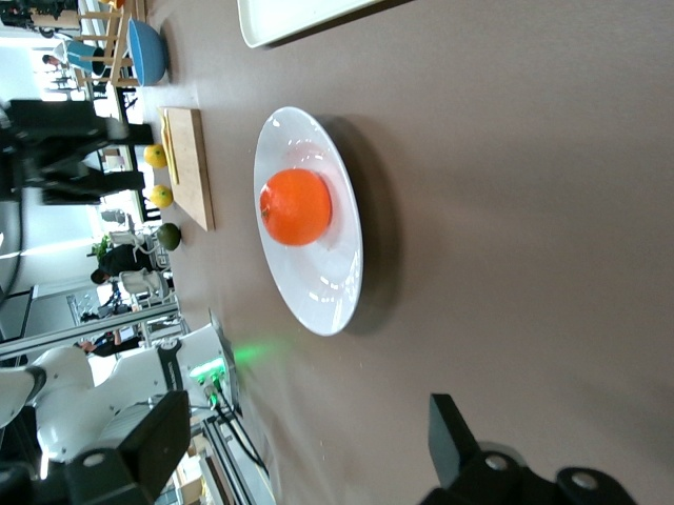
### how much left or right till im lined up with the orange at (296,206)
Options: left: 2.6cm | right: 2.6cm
left: 2.6cm

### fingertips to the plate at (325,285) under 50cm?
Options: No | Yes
Yes

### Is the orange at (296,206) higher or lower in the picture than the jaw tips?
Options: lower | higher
higher

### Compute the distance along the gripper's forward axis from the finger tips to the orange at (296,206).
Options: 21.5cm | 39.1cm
21.5cm

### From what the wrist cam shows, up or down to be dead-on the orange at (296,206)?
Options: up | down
up

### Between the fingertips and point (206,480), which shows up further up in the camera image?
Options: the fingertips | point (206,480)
the fingertips

